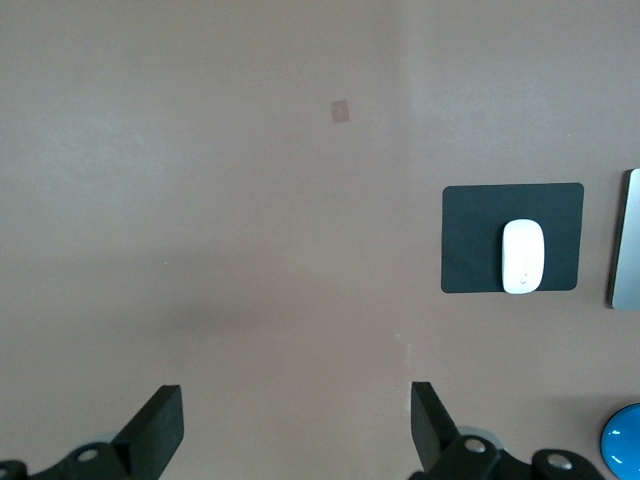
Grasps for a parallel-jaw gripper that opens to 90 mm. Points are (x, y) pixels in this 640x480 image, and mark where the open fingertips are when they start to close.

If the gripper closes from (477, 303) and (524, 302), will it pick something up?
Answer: No

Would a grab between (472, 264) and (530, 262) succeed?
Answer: No

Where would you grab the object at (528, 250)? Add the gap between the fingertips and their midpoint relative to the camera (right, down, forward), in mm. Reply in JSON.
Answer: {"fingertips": [[493, 264], [545, 245]], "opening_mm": 82, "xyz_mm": [292, 16, 574]}

